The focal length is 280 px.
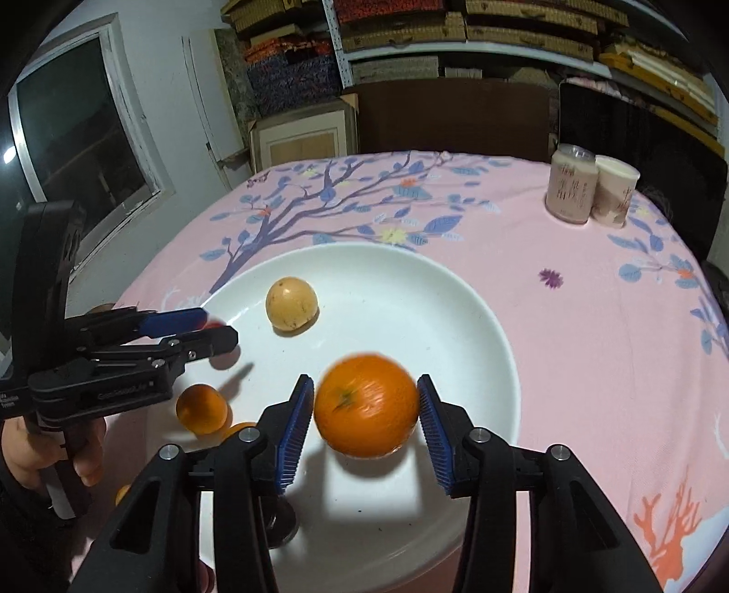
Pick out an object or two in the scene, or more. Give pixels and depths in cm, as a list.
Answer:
- plate [456, 309]: 18.4 cm
- dark fruit [280, 524]: 10.7 cm

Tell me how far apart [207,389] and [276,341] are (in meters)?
0.07

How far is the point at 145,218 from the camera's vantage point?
36.86 inches

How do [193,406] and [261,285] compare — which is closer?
[193,406]

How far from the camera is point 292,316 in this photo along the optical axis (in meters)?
0.20

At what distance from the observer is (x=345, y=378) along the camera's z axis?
0.319 feet

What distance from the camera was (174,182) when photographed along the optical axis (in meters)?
1.02

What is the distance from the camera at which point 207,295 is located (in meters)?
0.29

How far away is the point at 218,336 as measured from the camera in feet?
0.51

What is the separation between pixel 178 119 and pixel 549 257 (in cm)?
154.0

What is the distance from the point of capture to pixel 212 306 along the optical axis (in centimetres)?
22.4

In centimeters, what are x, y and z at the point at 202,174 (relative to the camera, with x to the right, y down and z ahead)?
(-84.5, -69.8, 113.7)

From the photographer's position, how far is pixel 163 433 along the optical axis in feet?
0.51

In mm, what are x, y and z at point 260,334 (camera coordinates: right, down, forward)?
(-90, 20, 225)

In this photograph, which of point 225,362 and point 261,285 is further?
point 261,285

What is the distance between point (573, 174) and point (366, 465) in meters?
0.35

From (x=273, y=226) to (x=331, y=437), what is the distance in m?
0.34

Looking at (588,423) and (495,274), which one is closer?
(588,423)
